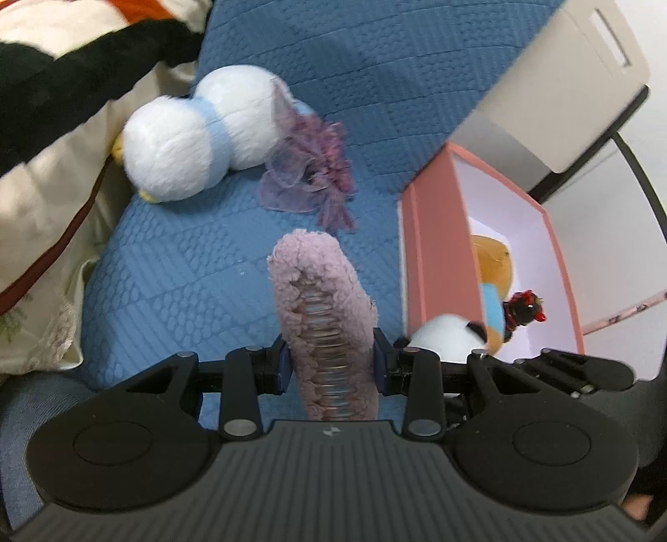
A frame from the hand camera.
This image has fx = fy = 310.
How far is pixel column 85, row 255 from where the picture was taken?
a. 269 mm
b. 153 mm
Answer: a
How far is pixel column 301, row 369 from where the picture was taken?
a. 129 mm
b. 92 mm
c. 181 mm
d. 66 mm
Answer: a
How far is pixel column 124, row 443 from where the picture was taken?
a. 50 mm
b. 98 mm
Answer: a
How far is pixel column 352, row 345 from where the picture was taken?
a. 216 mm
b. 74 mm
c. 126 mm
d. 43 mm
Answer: c
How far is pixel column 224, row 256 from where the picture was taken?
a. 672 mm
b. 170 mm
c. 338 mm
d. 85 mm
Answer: c
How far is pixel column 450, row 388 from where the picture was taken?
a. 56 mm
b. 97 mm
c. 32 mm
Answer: b
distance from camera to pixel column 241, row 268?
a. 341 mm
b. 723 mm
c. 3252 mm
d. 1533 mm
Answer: a
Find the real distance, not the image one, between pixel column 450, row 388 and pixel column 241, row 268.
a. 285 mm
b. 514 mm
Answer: a
